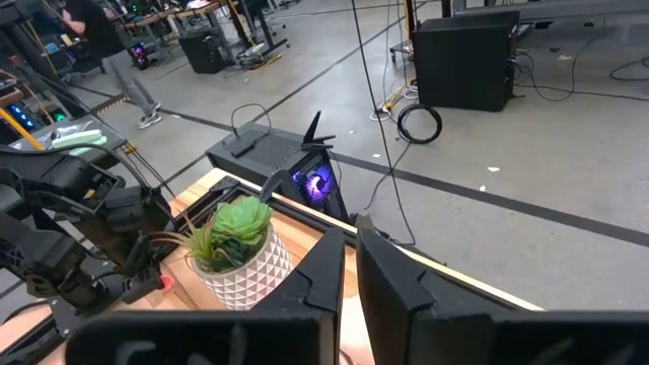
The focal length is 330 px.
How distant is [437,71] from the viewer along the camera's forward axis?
7.641 feet

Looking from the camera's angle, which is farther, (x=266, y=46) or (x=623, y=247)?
(x=266, y=46)

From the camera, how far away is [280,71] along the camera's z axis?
4294 millimetres

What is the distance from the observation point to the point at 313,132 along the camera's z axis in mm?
1217

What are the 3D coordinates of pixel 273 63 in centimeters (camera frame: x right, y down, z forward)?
(-67.5, -172.0, 467.3)

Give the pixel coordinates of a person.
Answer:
[96,46]

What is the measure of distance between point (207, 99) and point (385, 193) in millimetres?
3124

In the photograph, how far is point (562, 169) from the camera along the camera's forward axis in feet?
5.62

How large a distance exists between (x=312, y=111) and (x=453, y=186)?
5.437 feet

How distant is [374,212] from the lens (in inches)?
72.55

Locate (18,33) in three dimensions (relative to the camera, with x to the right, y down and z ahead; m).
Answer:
(-0.967, -0.484, 1.055)

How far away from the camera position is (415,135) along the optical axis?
229.2 cm

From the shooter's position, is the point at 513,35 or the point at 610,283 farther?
the point at 513,35

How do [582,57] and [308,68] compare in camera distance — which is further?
[308,68]

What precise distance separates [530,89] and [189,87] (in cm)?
432.0

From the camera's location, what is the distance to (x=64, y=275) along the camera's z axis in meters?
0.56

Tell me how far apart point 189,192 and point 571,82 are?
2637 millimetres

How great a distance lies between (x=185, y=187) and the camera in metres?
2.71
